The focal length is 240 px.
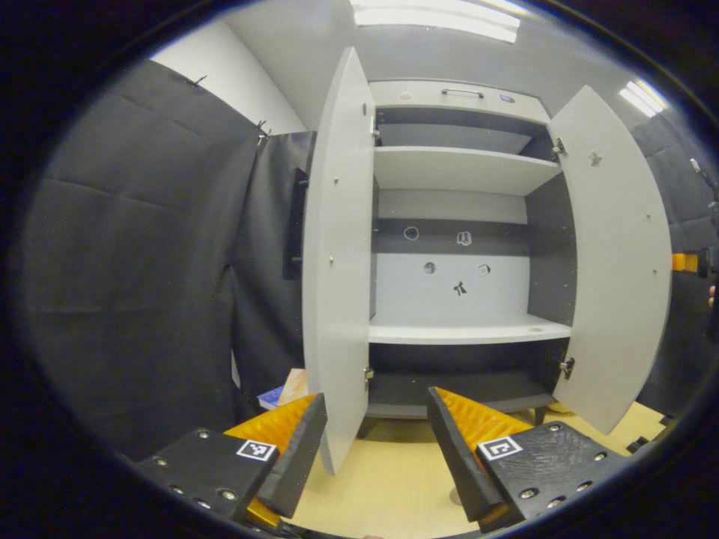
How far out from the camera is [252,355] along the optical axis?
947 mm

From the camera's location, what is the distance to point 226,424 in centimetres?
72.2

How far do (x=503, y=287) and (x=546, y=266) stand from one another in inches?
7.00

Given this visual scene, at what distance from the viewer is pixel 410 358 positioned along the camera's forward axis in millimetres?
705

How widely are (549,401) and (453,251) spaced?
59.6cm

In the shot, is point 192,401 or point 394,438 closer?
point 394,438

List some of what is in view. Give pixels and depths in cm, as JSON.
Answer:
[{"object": "grey cabinet", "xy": [461, 101], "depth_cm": 44.2}]

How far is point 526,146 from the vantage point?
1.792 feet

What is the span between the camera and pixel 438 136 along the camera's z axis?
24.36 inches

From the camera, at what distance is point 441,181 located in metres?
0.662

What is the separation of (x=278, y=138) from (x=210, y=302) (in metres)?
1.020

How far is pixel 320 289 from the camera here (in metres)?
0.213

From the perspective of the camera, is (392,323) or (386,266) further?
(386,266)

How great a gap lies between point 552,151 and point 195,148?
50.35 inches

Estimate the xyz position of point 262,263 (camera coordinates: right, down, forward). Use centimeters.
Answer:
(-42.1, -2.9, 97.8)

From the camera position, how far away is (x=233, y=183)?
0.966 m

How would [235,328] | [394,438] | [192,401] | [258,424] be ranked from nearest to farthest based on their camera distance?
[258,424]
[394,438]
[192,401]
[235,328]

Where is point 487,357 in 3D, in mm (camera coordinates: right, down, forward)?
(417, 328, 657)
